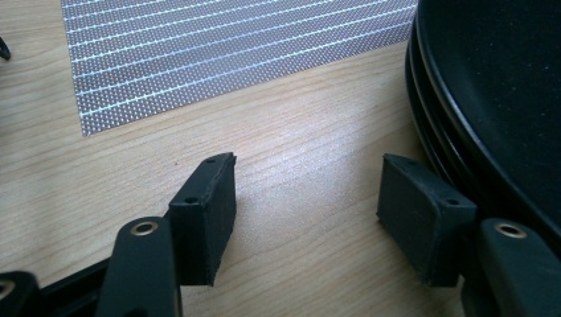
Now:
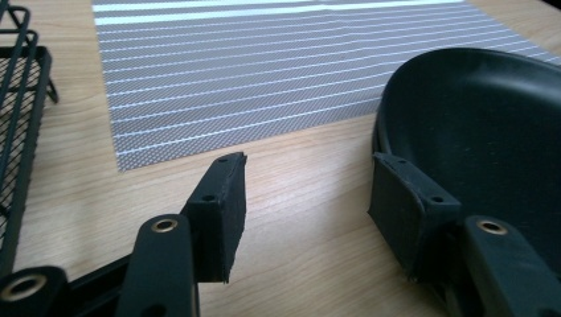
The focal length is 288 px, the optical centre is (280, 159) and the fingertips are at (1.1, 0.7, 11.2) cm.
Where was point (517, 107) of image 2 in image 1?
out of view
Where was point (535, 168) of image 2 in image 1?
out of view
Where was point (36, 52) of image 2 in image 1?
out of view
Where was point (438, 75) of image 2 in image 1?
out of view
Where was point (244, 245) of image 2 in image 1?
[241, 217]
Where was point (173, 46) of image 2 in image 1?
out of view
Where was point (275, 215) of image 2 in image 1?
[281, 177]
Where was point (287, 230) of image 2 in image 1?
[297, 195]
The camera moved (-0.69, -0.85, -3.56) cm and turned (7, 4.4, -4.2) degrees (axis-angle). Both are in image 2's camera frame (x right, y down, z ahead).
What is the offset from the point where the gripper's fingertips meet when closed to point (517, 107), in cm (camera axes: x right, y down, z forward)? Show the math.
Match in image 1: out of view, so can't triangulate
Depth ≈ 19.6 cm
Right of the camera ≈ 16.4 cm
Down from the camera ≈ -3.6 cm
Offset = (right, down, depth) − fingertips = (16.4, -3.6, 19.6) − (1.1, 0.7, 11.2) = (15.3, -4.3, 8.4) cm
If I closed now, would that point be between the fingertips? no
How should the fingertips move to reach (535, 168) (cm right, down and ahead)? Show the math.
Match in image 1: out of view, so can't triangulate
Depth ≈ 17.3 cm
Right of the camera ≈ 15.5 cm
Down from the camera ≈ 0.6 cm
Offset = (right, down, depth) − fingertips = (15.5, 0.6, 17.3) − (1.1, 0.7, 11.2) = (14.4, -0.1, 6.1) cm
If I closed now, would that point be between the fingertips? no
